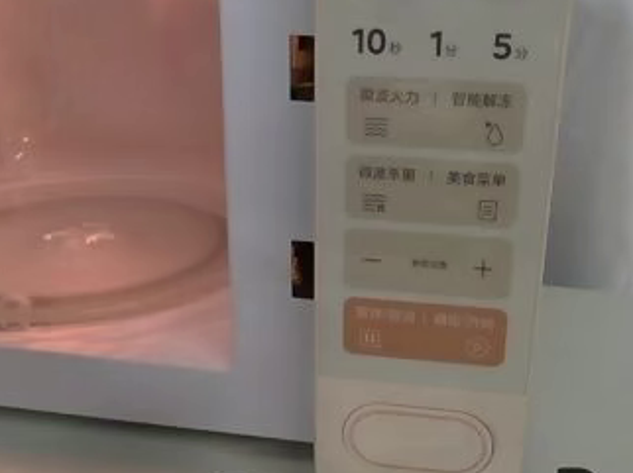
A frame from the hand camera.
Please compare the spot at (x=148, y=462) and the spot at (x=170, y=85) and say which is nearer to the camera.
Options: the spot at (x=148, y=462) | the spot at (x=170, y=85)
the spot at (x=148, y=462)
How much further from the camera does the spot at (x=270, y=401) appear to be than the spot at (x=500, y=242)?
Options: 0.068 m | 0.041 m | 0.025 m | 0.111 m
0.041 m
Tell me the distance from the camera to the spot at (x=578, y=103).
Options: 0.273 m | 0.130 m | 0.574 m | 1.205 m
0.574 m
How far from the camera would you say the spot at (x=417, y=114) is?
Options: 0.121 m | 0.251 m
0.251 m
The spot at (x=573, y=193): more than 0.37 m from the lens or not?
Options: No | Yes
Yes
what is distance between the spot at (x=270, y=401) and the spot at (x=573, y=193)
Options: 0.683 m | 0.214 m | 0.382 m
0.382 m
